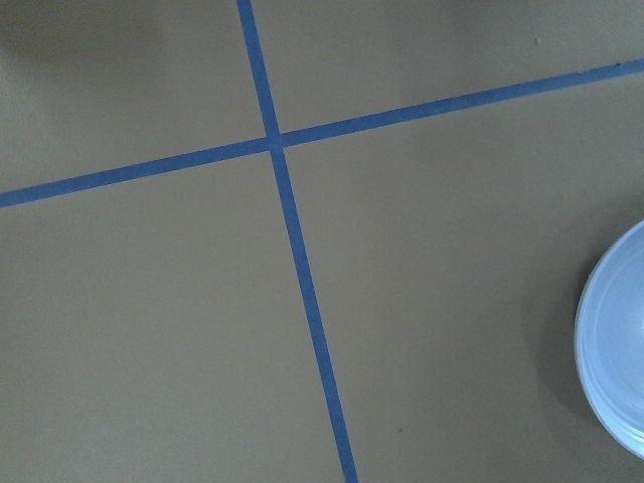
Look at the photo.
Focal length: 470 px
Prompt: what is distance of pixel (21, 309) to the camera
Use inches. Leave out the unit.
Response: 13.4

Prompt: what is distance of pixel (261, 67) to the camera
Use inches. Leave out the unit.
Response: 13.3

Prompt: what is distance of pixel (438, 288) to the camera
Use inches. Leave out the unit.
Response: 14.0

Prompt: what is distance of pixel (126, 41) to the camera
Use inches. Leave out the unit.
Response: 13.1

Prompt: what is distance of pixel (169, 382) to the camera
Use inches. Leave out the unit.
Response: 13.7

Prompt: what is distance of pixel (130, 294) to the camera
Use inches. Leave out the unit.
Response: 13.5

